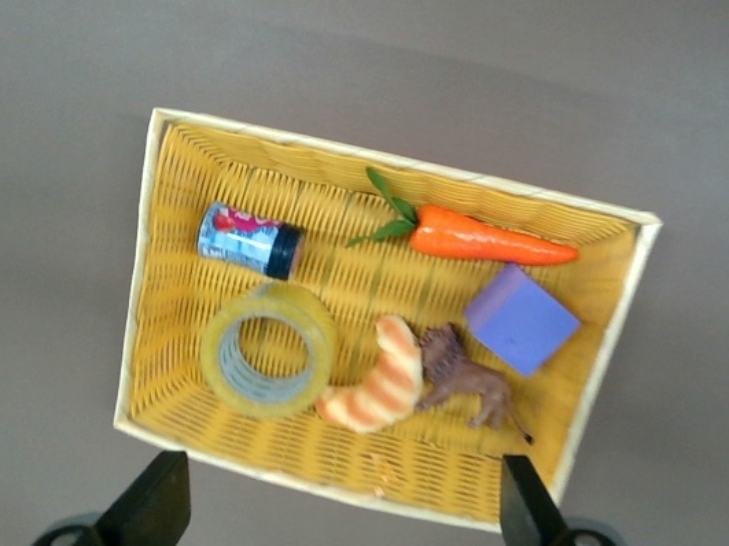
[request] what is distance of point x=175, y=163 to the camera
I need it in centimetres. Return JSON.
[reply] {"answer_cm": 42.4}
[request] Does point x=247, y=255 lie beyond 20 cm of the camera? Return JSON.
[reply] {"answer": true}
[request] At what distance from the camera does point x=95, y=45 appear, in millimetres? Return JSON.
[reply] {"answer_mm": 459}
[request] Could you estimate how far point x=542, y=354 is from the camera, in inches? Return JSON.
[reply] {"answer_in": 16.2}
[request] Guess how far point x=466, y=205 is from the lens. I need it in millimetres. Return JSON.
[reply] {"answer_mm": 426}
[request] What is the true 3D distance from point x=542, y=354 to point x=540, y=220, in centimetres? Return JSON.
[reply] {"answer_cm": 10.8}
